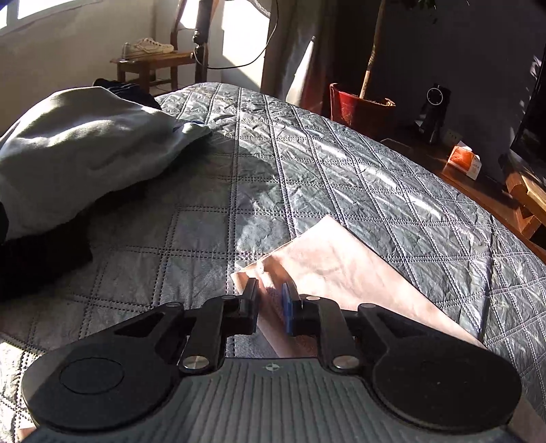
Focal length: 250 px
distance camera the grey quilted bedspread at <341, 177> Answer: Estimated at 0.284 m.
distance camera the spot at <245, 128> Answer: Estimated at 0.343 m.
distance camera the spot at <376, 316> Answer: Estimated at 0.078 m.
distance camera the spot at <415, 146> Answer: Estimated at 0.788 m.
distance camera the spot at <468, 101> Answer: Estimated at 0.663 m.
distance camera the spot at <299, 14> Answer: Estimated at 0.734 m.
